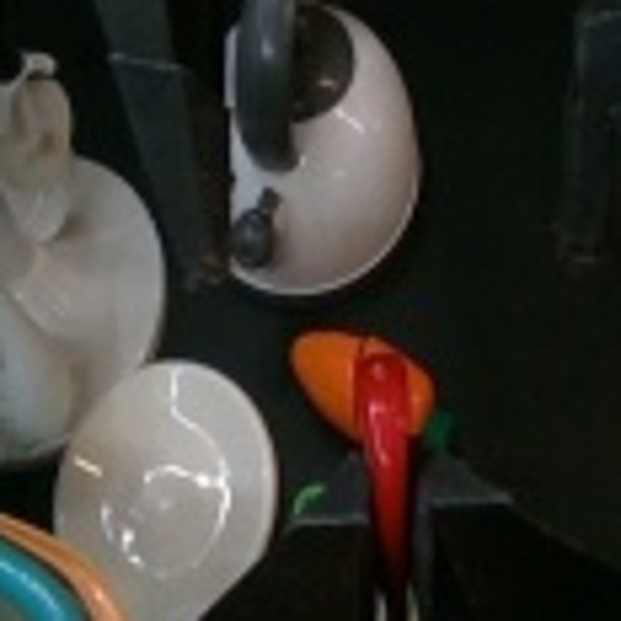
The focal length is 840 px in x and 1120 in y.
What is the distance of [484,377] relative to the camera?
16.40 inches

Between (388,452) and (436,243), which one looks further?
(436,243)

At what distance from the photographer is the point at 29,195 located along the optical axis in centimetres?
38.7

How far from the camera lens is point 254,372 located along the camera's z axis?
0.427 meters

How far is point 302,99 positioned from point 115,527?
0.174m

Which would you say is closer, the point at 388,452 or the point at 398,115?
the point at 388,452

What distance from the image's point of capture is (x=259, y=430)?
0.406 metres

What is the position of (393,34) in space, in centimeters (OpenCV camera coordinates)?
(5.1, -12.5, 51.3)

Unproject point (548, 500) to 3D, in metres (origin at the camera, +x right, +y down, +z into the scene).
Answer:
(0.113, 0.068, 0.388)

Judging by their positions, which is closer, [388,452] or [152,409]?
[388,452]

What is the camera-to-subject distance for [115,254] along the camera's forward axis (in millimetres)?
450

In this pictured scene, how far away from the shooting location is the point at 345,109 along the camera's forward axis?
416 millimetres

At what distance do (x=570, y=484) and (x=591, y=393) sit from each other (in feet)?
0.131

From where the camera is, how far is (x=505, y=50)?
19.81 inches

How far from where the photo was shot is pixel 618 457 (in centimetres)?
39.5

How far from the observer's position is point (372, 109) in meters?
0.425

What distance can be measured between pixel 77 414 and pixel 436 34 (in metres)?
0.269

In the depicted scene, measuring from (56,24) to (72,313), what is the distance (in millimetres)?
176

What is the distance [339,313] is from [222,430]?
0.078m

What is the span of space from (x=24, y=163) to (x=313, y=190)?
131mm

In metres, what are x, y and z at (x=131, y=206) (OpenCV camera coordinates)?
(-0.097, -0.042, 0.466)
